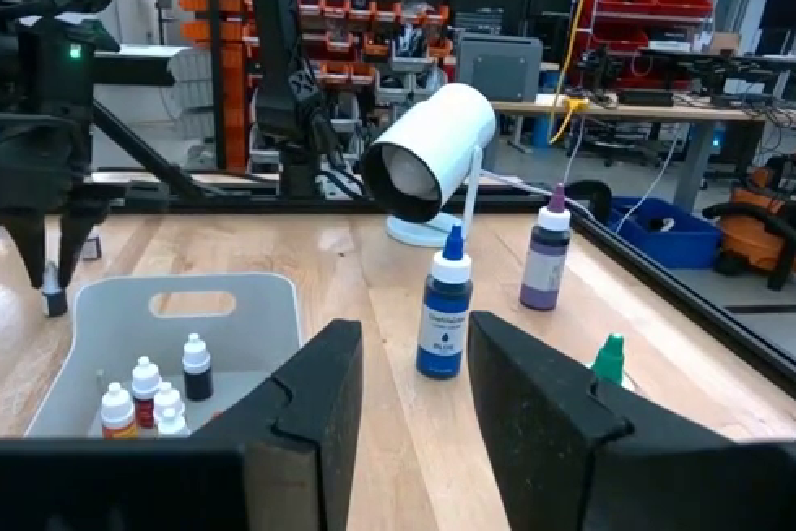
Query: Starting from the middle of the photo, should the arm slide left or right to touch the purple bottle at pixel [551, 236]?
Result: right
Query: Imagine showing someone this image flipped left-to-right; which object would they see farther right, the white lamp or the purple bottle at pixel [551, 236]?
Result: the white lamp
Query: Would a small move of the gripper to the camera's left take it farther from the white lamp?
Result: yes
